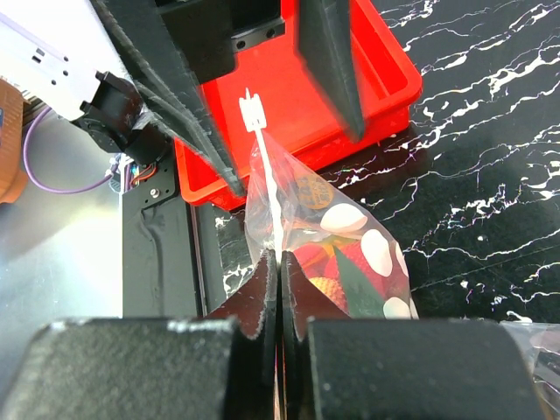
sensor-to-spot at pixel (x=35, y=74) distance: 37.6cm
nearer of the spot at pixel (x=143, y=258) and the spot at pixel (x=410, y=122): The spot at pixel (x=410, y=122)
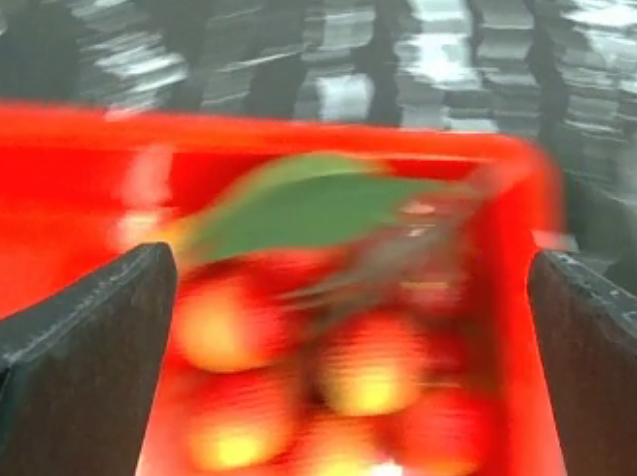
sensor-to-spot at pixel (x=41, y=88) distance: 39.4cm
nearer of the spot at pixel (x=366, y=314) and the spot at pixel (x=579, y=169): The spot at pixel (x=366, y=314)
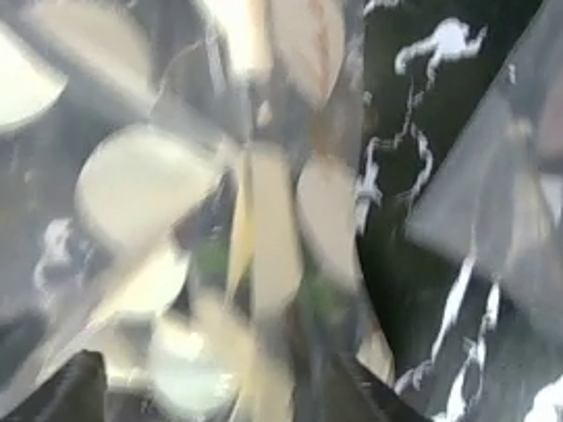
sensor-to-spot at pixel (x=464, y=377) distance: 22.4cm
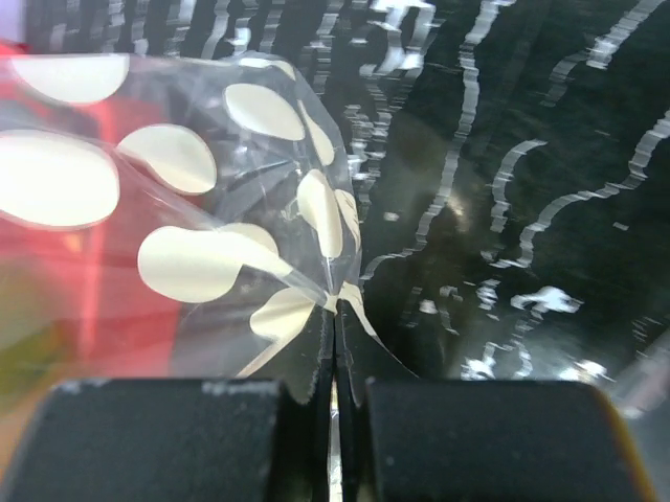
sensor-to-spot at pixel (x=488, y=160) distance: 17.6cm
